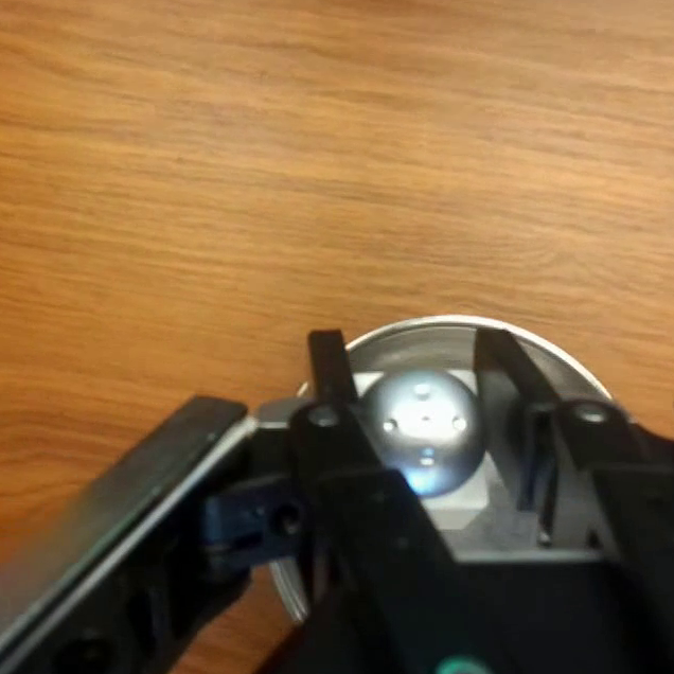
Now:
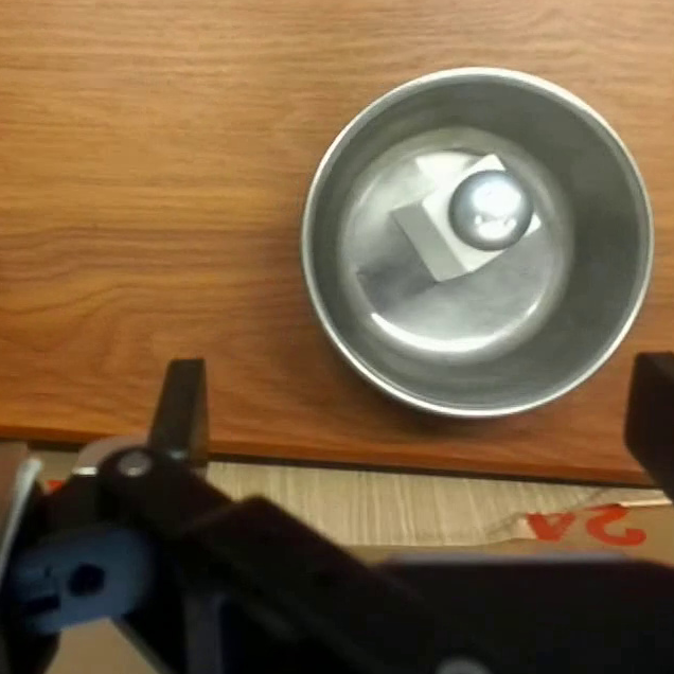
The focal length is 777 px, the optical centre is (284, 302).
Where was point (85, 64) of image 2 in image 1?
[81, 248]
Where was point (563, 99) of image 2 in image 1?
[554, 354]
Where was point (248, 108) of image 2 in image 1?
[238, 313]
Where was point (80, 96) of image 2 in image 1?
[70, 279]
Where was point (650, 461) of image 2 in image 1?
on the gripper
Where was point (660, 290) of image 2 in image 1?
hidden
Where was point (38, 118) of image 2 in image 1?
[24, 295]
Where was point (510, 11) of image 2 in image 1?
[520, 249]
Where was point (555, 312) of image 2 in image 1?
hidden
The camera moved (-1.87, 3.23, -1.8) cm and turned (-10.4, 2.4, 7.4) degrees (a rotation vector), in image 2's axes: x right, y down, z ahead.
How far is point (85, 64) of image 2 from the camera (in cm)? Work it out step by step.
In image 1: (81, 248)
Lens distortion: small
With the camera's turn undone = (81, 248) rotated by (10.4, -2.4, -7.4) degrees = (25, 132)
Parallax in y = 132 − 64 = 68 px
Pixels from centre = 132 − 302 = -170 px
Depth = (focal length × move down − pixels from centre × move ahead) ÷ parallax = (777 × 3.23 − (-170) × (-1.8)) ÷ 68 = (2509.71 − 306) ÷ 68 = 2203.71 ÷ 68 = 32.4 cm
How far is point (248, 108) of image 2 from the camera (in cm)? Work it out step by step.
In image 1: (238, 313)
Lens distortion: small
With the camera's turn undone = (238, 313) rotated by (10.4, -2.4, -7.4) degrees = (197, 179)
Parallax in y = 179 − 108 = 71 px
Pixels from centre = 179 − 302 = -123 px
Depth = (focal length × move down − pixels from centre × move ahead) ÷ parallax = (777 × 3.23 − (-123) × (-1.8)) ÷ 71 = (2509.71 − 221.4) ÷ 71 = 2288.31 ÷ 71 = 32.2 cm
